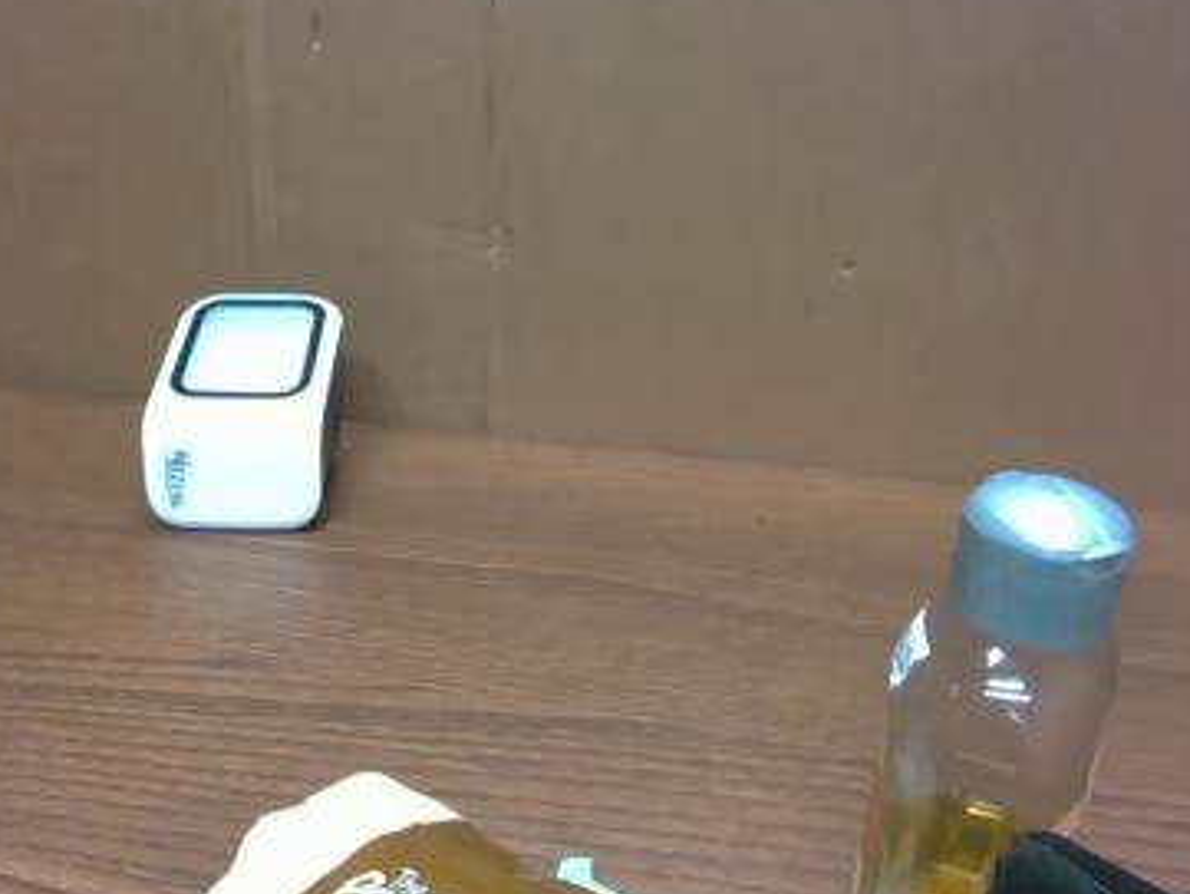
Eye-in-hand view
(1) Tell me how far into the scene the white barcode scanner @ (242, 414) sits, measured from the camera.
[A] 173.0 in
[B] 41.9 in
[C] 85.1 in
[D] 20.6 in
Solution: [D] 20.6 in
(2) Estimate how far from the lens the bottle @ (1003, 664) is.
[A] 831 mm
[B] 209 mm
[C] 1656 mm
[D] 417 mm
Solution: [B] 209 mm
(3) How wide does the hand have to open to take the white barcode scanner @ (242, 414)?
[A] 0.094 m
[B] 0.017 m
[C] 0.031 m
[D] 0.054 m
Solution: [A] 0.094 m
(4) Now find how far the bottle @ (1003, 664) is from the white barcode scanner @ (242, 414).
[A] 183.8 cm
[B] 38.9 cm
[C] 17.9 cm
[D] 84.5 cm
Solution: [B] 38.9 cm
